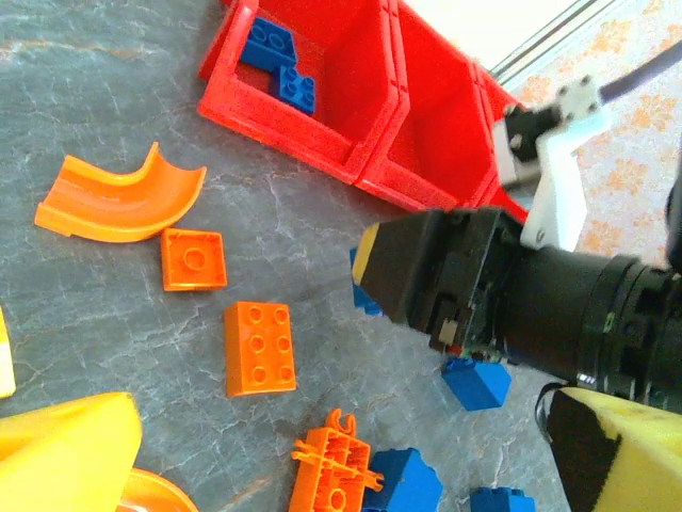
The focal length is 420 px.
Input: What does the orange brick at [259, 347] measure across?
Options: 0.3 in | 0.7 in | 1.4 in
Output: 1.4 in
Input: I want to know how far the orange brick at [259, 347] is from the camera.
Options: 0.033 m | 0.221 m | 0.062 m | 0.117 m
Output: 0.221 m
